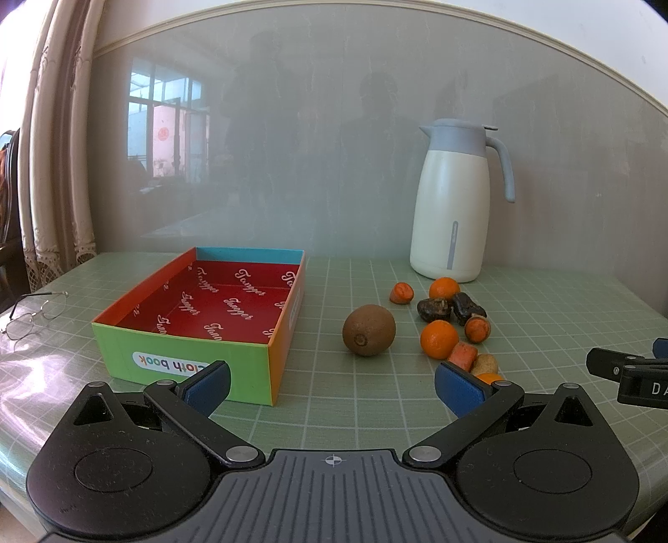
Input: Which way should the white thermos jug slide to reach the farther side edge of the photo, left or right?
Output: left
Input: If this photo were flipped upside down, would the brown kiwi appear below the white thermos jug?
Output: no
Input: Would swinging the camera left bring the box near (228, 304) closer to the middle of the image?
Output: yes
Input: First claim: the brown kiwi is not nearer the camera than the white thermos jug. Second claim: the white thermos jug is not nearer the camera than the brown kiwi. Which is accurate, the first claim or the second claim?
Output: the second claim
